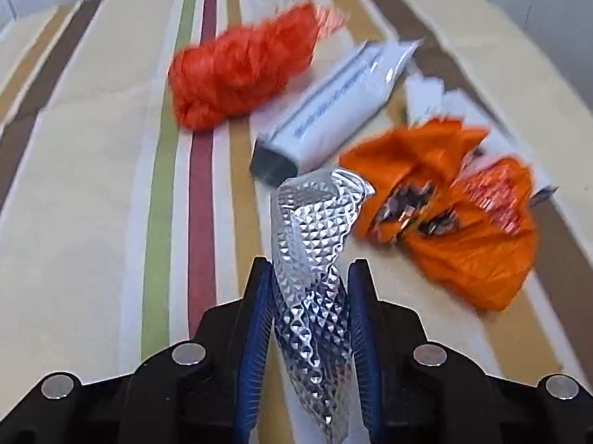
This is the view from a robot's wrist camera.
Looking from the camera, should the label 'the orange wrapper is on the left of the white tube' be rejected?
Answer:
yes
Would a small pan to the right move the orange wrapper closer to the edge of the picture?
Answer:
no
